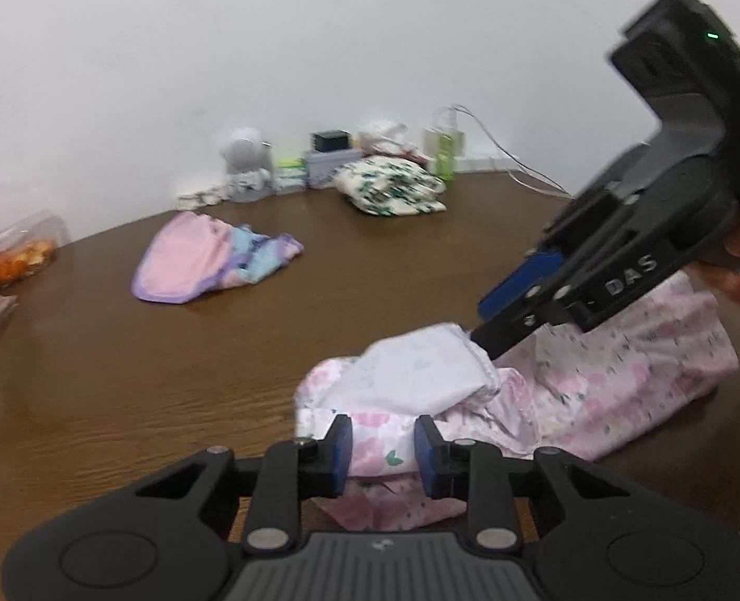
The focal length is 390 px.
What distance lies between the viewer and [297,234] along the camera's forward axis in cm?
51.1

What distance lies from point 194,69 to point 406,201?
1.521 feet

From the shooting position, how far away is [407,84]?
0.684 m

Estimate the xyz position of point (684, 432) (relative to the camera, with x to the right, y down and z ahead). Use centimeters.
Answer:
(23.1, 9.2, 20.4)

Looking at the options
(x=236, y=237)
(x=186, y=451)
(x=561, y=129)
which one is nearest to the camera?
(x=186, y=451)

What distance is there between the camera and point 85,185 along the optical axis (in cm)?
59.7

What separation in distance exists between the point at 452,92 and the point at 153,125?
587 millimetres

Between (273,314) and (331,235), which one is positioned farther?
(331,235)

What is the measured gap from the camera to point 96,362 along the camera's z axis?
0.306 m

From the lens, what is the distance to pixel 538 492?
80mm

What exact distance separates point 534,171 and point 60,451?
967mm

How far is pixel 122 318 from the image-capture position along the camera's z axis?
1.205 ft

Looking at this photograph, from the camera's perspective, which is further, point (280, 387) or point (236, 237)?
point (236, 237)

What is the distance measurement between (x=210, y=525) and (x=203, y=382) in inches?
9.31

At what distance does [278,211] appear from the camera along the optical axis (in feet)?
1.959

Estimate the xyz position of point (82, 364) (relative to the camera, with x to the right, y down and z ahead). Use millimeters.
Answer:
(-284, 55, 304)

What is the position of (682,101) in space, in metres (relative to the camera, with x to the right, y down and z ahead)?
(0.140, -0.096, 0.118)

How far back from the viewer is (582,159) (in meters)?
0.866

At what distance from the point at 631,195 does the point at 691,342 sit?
18.5 cm

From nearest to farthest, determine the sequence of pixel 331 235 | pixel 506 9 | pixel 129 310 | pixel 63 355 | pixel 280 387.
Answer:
pixel 280 387, pixel 63 355, pixel 129 310, pixel 331 235, pixel 506 9

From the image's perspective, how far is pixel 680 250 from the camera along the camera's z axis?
105 millimetres

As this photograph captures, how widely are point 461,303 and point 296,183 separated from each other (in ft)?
1.446

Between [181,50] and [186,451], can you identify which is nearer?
[186,451]
